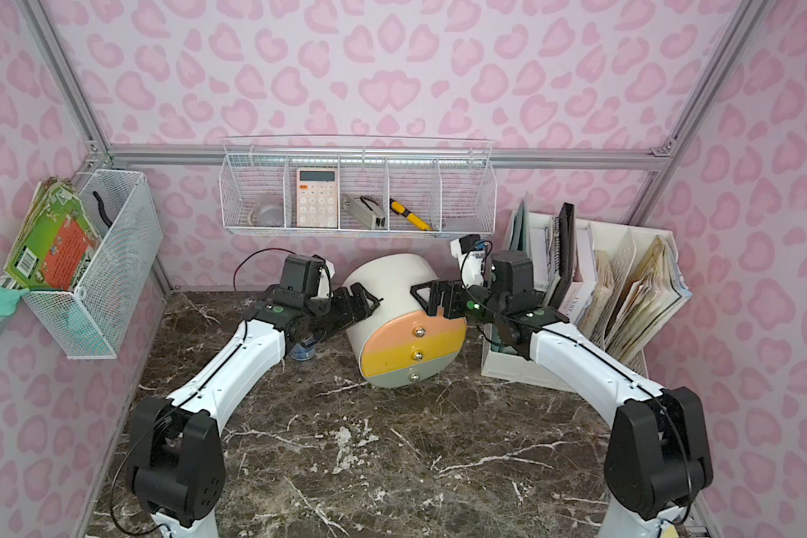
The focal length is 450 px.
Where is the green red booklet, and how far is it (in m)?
(56, 240), 0.745 m
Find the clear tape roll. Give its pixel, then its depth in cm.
(272, 215), 99.8 cm
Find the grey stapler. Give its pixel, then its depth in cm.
(362, 208), 102.2 cm
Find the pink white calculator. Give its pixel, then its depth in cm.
(316, 188), 96.6 cm
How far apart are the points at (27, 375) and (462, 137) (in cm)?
94.3
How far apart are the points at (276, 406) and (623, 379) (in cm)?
69.0
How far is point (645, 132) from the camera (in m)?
0.95
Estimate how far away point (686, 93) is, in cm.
89.3
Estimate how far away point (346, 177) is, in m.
0.99
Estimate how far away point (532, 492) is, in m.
0.88
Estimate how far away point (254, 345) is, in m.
0.60
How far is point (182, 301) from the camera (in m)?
1.21
